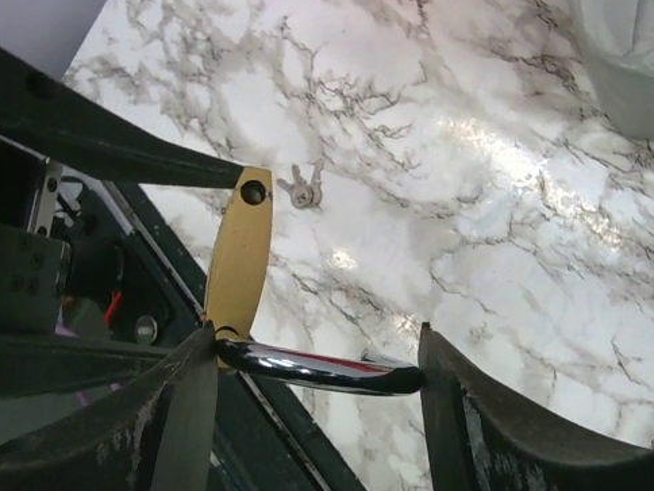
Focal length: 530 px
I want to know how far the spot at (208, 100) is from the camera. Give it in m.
0.52 metres
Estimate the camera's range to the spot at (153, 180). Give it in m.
0.21 metres
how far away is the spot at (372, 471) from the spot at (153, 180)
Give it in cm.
28 centimetres
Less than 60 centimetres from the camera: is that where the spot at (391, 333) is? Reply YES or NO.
YES
